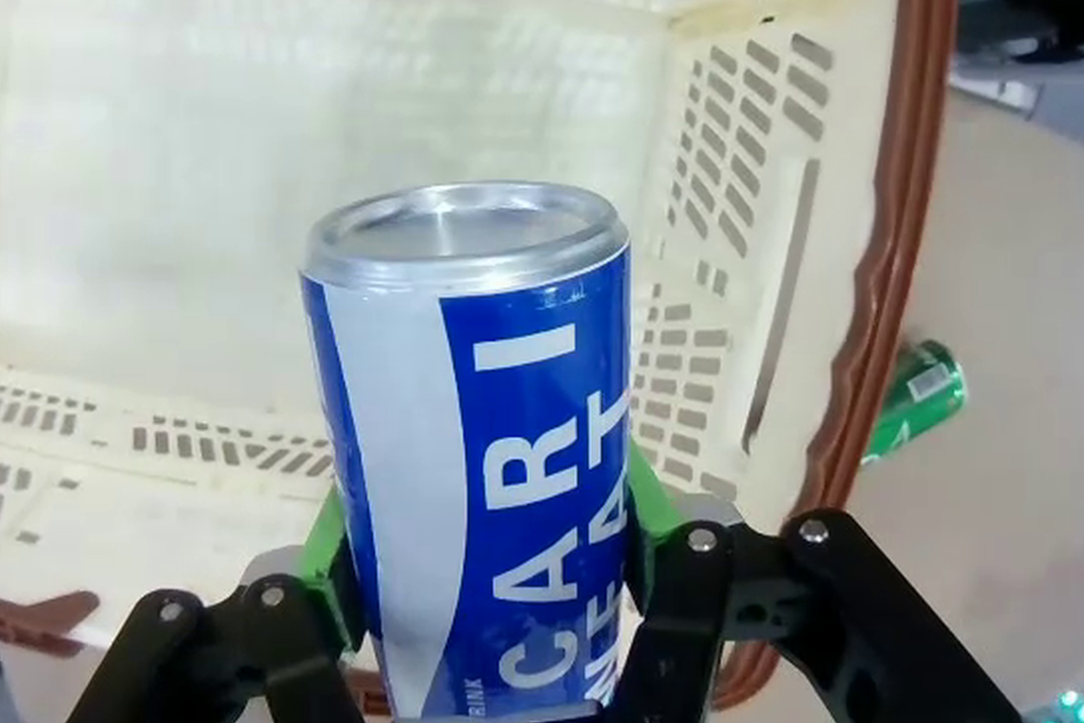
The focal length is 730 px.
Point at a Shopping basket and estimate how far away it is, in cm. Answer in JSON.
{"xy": [913, 166], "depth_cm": 17.3}
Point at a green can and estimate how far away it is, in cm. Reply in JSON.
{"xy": [913, 396], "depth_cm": 36.3}
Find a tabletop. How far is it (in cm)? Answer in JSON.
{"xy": [1023, 346], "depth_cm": 41.8}
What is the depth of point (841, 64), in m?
0.205
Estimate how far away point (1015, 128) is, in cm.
38.4
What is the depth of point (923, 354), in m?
0.381
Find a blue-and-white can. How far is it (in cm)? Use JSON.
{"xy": [472, 426], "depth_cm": 9.4}
